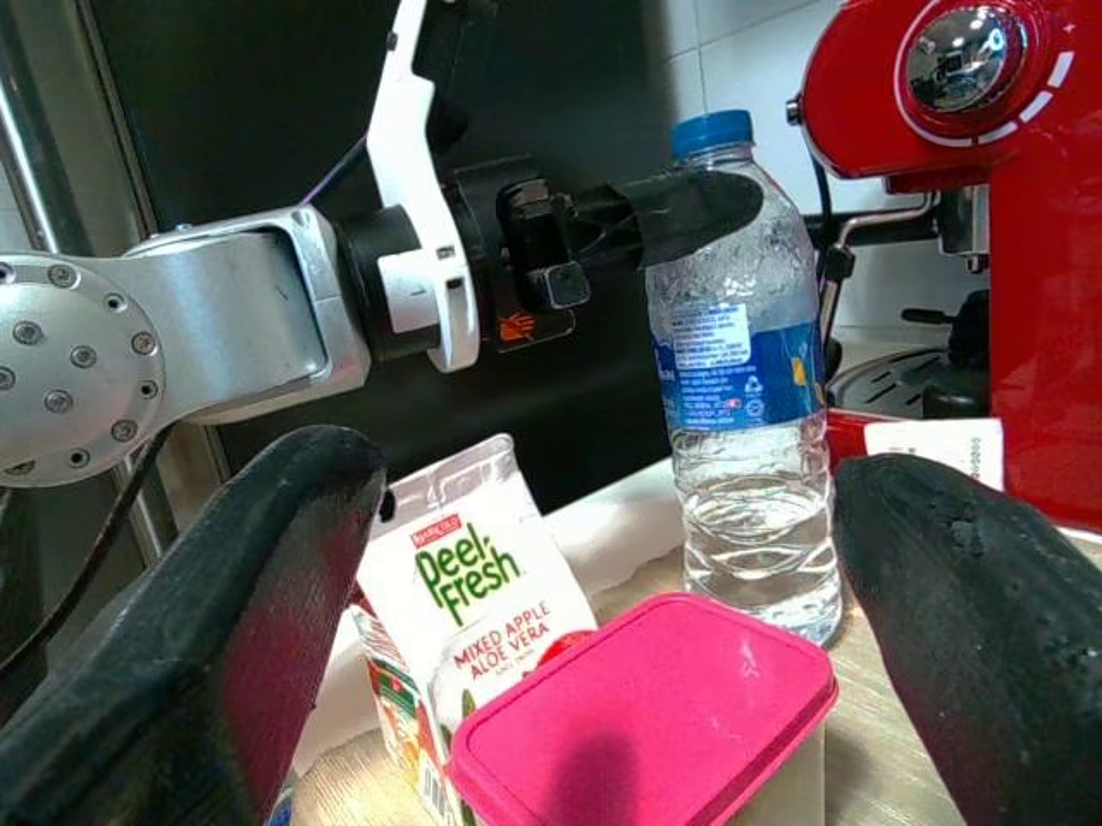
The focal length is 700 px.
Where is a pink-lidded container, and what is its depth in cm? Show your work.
Pixel: (648, 713)
Opposite edges: (477, 708), (830, 708)
Size in the image = 830 - 477 = 353 px
Physical size ≈ 9.6 cm
Depth = focal length · physical size / size in the image = 700 · 9.6 / 353 = 19.0 cm
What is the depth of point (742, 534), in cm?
26.9
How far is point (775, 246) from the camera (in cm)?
24.8
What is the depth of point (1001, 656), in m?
0.064
